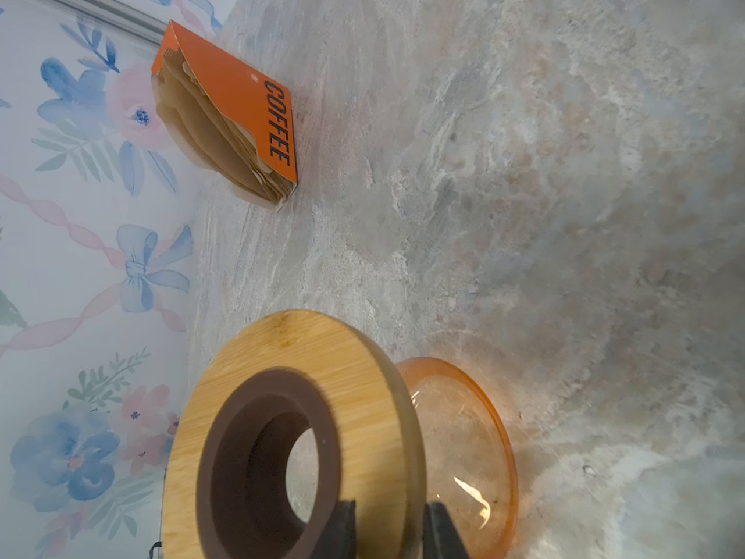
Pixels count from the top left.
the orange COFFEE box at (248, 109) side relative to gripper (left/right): Left.
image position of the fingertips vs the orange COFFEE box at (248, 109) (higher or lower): Lower.
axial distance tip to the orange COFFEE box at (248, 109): 0.328 metres.
